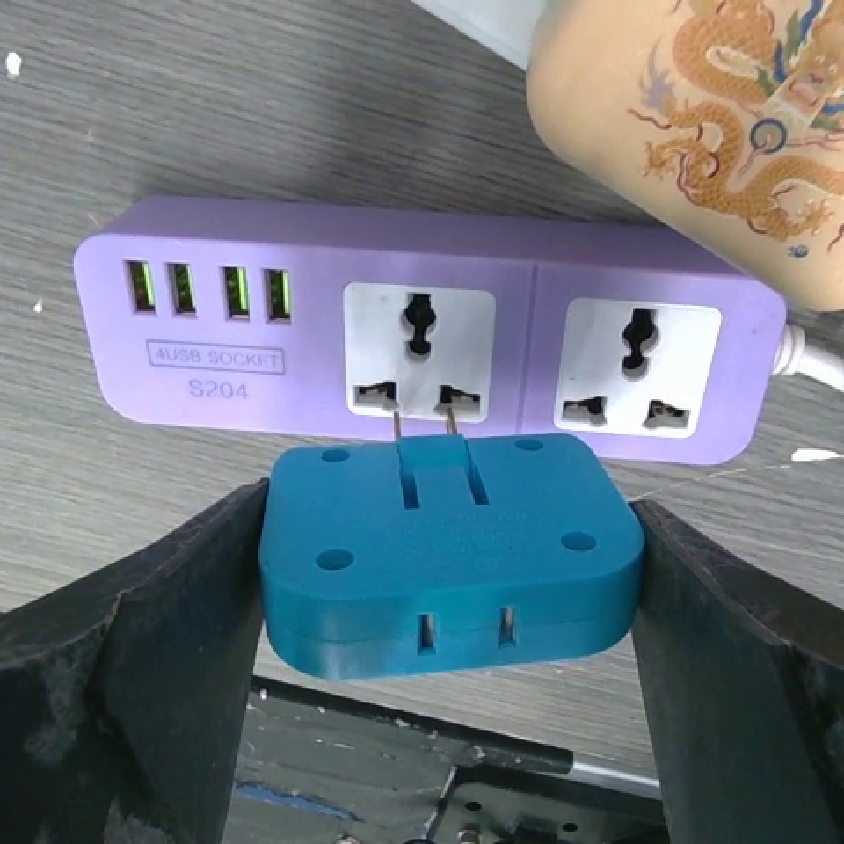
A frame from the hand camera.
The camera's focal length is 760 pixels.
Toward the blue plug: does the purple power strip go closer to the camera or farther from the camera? closer
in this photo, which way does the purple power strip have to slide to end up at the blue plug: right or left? right
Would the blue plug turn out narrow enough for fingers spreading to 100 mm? Yes.
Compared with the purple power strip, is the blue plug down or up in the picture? down
